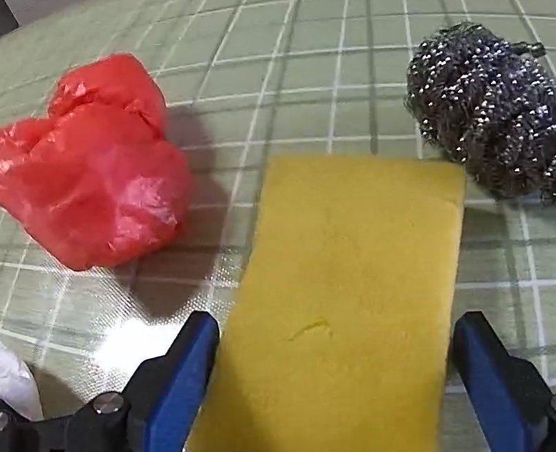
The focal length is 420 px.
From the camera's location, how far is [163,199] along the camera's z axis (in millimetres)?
144

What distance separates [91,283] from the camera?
6.36 inches

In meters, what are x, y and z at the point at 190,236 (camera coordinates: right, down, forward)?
(-0.034, 0.004, 0.161)

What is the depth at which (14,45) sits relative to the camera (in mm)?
373

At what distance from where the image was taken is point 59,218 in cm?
12.8

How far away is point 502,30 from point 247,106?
144mm

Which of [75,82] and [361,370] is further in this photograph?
[75,82]

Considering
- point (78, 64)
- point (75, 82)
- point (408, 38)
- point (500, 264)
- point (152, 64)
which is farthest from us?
point (78, 64)

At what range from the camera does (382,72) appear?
18.6 centimetres

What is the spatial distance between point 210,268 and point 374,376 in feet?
0.247

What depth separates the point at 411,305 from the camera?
101mm

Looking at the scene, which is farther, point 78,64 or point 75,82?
point 78,64

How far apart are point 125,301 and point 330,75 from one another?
138 millimetres

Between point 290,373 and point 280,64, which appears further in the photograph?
point 280,64

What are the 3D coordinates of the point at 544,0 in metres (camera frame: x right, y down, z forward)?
(0.163, -0.142, 0.196)

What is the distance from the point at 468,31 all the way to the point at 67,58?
304mm

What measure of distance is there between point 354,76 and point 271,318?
0.428 feet

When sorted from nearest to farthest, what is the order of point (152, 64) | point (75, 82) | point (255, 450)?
point (255, 450) < point (75, 82) < point (152, 64)

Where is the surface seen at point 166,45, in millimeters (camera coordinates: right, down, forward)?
(-77, -118, 255)

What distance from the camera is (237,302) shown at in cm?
11.5

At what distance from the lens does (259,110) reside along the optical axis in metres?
0.192

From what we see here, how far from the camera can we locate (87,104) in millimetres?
153

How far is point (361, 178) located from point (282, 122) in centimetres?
7.3
